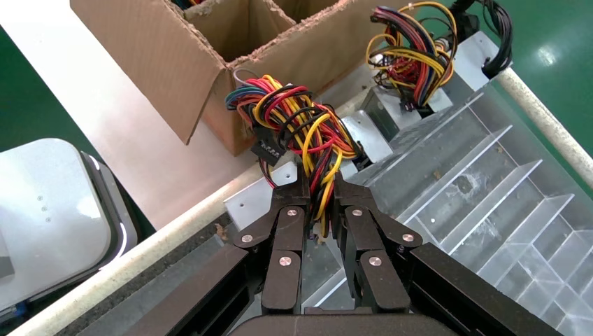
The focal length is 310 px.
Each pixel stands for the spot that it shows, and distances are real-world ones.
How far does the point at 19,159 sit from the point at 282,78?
96.4 centimetres

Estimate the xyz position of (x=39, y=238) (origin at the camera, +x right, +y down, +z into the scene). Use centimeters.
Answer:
(-72.9, 18.8, 84.9)

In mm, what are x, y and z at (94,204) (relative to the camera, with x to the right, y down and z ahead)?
(-607, 97, 898)

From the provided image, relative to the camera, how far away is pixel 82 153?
958 millimetres

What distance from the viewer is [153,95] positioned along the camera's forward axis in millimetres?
367

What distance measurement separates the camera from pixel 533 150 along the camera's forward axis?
1.665ft

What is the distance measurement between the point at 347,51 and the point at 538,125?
340 millimetres

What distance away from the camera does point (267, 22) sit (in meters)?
0.367

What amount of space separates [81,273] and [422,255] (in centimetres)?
103.6

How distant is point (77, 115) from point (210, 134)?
22.7cm

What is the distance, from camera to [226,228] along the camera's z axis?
411 millimetres

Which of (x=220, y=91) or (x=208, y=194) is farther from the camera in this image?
(x=208, y=194)

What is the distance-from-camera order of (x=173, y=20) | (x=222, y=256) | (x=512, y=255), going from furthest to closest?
(x=512, y=255), (x=173, y=20), (x=222, y=256)

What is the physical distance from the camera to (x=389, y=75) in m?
0.350

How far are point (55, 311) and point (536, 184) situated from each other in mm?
702

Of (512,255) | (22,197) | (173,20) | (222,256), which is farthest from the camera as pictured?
(22,197)

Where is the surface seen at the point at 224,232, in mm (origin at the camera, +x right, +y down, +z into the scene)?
(-100, 82, 409)

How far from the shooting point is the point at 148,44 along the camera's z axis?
33.2 cm

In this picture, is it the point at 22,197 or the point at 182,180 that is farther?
the point at 22,197

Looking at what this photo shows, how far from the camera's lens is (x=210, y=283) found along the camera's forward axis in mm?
84

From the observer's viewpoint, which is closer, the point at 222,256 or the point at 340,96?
the point at 222,256

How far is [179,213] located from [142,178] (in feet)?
0.291

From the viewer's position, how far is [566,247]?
0.497m
